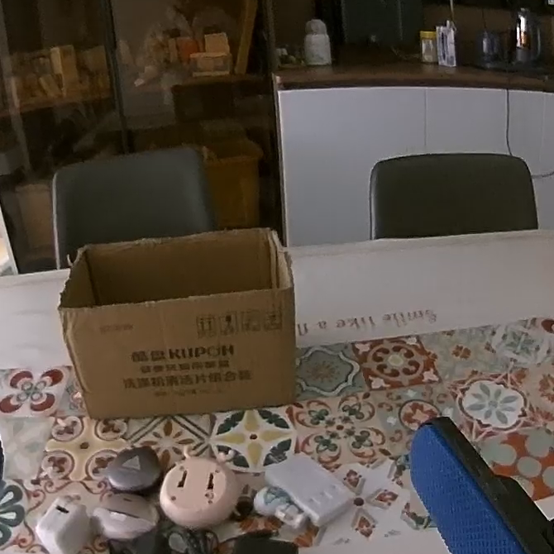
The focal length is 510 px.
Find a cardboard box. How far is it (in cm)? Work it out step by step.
Pixel: (173, 325)
Edges: (63, 335), (293, 314)
Apparent size = √((293 − 63)² + (335 − 314)²) = 231 px
Real size ≈ 22.5 cm
Depth = focal length × real size / apparent size = 510 × 22.5 / 231 = 49.7 cm
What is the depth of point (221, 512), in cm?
39.9
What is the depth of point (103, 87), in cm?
132.5
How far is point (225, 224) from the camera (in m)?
1.519
